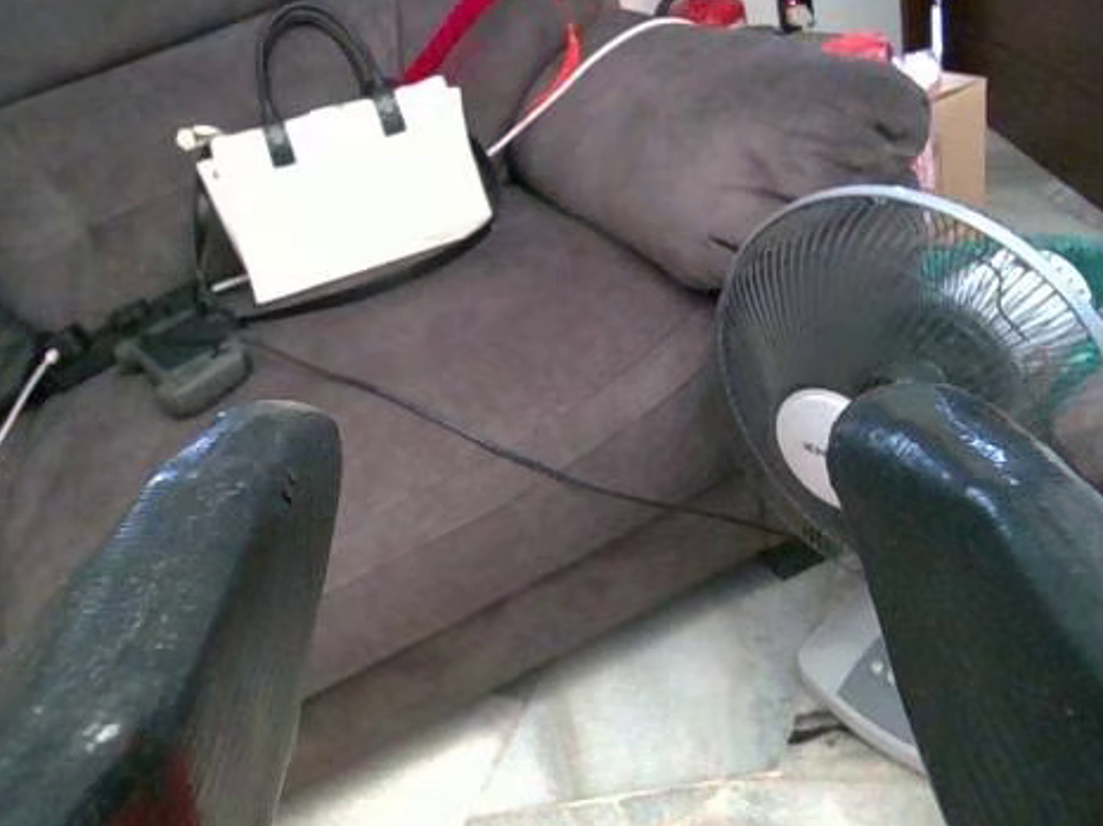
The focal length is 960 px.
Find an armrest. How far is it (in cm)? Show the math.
Pixel: (699, 128)
Edge pixels: (580, 217), (859, 62)
Size in the image = sqrt((859 - 580)**2 + (217 - 62)**2) = 319 px
True size ~ 31.8 cm
Depth = focal length * true size / size in the image = 960 * 31.8 / 319 = 95.7 cm
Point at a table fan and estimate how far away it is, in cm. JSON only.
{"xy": [874, 287], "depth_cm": 67.9}
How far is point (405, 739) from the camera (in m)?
1.08
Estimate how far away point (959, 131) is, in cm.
115.9
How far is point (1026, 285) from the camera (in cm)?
62.0
